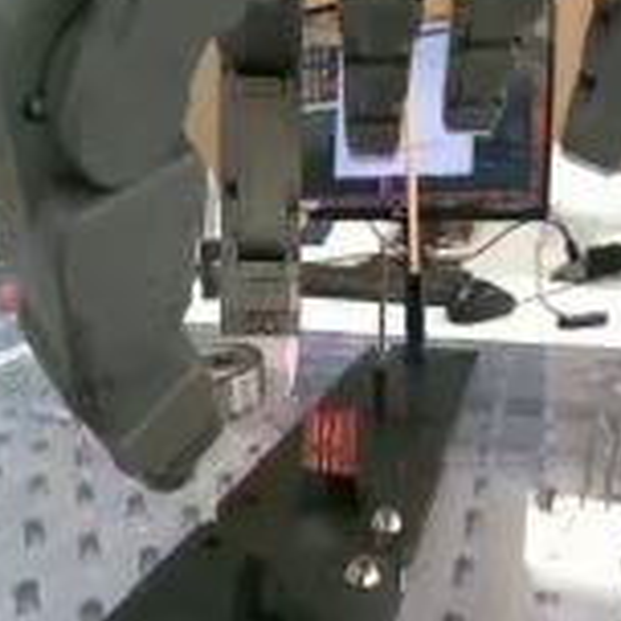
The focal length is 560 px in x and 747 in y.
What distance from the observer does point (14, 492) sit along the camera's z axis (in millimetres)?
225

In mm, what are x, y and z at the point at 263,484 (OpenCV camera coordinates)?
(-17, 47, 201)

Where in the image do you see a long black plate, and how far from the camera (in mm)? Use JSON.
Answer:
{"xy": [288, 578], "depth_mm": 154}

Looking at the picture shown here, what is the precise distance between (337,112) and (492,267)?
38.1cm

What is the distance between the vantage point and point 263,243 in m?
0.142

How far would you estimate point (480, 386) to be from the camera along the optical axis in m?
0.305

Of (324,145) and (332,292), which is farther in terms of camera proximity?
(324,145)

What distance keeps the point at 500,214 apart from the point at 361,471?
2.652 ft

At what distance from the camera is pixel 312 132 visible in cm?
110.8

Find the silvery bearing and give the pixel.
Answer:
(239,377)

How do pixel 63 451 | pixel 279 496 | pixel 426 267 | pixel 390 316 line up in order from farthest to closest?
pixel 426 267
pixel 390 316
pixel 63 451
pixel 279 496

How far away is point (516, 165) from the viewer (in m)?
0.919

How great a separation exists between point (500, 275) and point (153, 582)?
3.150 ft

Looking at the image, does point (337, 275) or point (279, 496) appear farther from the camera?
point (337, 275)

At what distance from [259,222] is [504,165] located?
2.872 ft

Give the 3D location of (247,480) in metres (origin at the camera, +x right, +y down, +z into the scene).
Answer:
(-0.023, 0.047, 0.205)

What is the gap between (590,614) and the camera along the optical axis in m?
0.142

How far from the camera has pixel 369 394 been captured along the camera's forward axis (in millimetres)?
277

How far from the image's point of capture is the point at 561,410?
0.265 meters
